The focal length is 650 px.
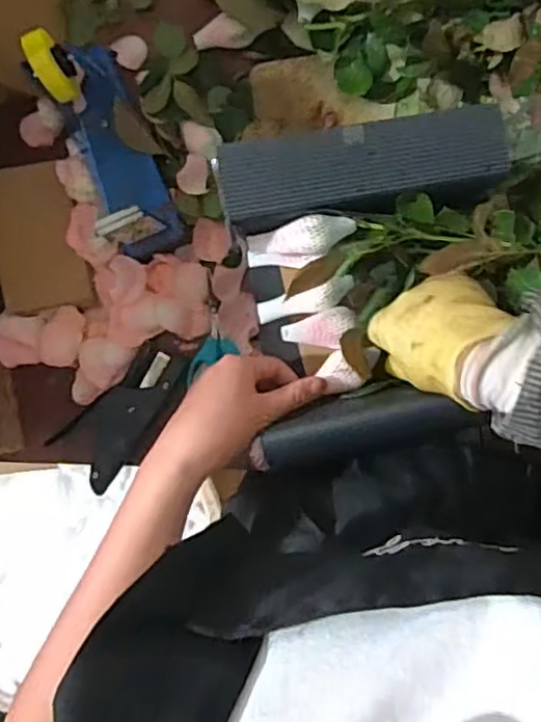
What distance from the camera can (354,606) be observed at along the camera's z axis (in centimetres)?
27.9

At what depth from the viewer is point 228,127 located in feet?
2.120

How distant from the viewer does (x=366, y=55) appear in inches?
23.99

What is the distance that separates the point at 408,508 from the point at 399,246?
208mm

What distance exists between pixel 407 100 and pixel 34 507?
0.985 meters

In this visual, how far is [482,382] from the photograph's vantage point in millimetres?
398

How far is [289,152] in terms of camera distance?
0.477 meters

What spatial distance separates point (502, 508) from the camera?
45.6 centimetres

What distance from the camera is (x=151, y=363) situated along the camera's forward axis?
2.199ft

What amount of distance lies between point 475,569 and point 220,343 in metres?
0.420

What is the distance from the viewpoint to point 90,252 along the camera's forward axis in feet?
2.202

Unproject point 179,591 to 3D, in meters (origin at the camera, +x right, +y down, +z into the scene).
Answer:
(-0.037, 0.101, 0.303)

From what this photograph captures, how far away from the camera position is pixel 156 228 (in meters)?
0.638

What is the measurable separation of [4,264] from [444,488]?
1.548ft

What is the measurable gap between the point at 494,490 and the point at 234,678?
27.1 cm

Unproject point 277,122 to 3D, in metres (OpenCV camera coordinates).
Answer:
(0.012, -0.242, 0.646)

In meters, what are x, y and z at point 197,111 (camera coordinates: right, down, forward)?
(-0.066, -0.248, 0.644)
